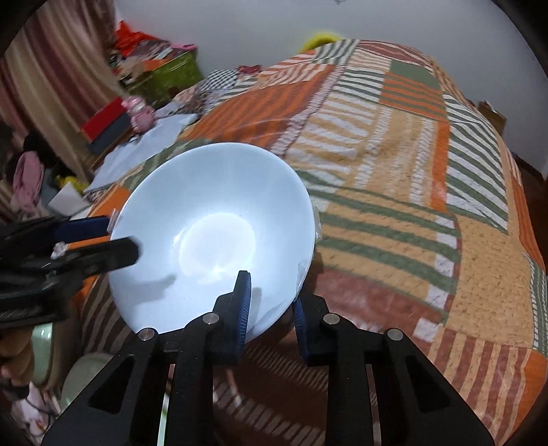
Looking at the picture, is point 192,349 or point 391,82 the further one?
point 391,82

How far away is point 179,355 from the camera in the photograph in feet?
0.184

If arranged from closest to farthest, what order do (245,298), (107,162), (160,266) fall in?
(245,298), (160,266), (107,162)

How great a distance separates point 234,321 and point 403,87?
40.9 cm

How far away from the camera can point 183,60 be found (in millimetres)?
1111

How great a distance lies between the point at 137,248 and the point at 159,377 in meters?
0.084

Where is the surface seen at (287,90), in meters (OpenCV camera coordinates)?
(0.032, -0.221, 0.289)

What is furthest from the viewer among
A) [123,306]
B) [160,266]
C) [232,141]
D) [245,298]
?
[232,141]

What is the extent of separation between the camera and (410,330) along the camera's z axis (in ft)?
0.328

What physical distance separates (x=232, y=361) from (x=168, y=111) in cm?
105.9

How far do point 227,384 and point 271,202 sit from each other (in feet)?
0.414

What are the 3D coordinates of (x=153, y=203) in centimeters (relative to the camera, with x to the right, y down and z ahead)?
(-9.5, -2.0, 15.8)

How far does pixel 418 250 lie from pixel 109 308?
0.272m

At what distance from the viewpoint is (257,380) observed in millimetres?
100

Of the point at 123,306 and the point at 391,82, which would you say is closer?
the point at 123,306

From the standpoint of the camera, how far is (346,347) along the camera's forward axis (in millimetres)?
61

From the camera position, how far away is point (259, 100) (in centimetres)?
29.1

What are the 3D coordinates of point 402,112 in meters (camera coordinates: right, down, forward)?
(0.198, -0.170, 0.230)

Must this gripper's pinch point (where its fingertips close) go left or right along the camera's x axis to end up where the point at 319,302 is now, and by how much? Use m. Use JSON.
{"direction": "right", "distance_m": 0.022}

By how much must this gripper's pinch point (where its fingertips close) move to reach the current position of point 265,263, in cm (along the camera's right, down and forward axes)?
(-0.3, -1.2, 1.6)

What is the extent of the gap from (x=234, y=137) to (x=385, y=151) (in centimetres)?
18.9

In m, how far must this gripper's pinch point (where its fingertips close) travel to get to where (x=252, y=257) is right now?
0.032

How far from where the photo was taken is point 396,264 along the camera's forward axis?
0.412 feet

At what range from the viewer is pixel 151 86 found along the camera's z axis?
3.440 feet

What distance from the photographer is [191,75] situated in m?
1.235

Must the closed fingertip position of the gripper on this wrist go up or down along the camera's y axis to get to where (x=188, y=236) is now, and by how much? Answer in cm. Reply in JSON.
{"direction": "up", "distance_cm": 2.9}
